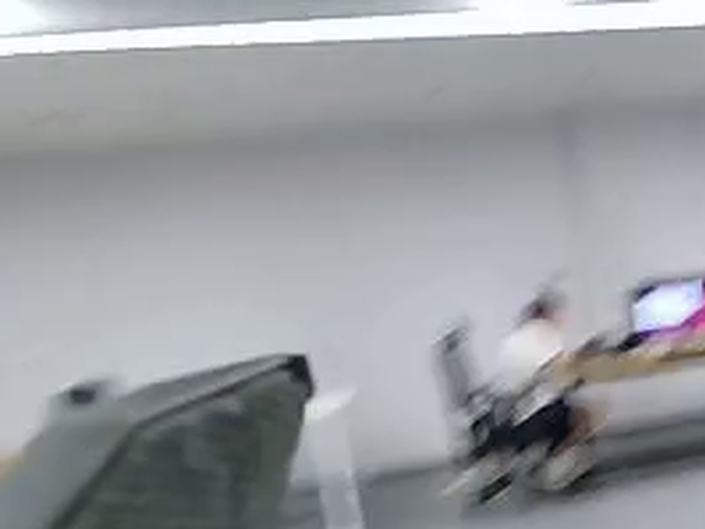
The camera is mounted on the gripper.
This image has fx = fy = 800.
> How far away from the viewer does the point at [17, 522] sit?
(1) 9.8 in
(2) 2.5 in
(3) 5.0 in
(2) 2.5 in
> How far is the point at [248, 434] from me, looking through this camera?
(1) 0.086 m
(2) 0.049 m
(1) 0.086 m
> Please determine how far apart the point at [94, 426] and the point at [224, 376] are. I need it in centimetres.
1.9 cm
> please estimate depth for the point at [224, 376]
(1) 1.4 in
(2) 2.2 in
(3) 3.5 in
(3) 3.5 in
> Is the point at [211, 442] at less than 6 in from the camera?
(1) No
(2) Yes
(2) Yes
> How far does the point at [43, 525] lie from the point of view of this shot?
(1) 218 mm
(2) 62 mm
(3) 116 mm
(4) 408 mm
(2) 62 mm
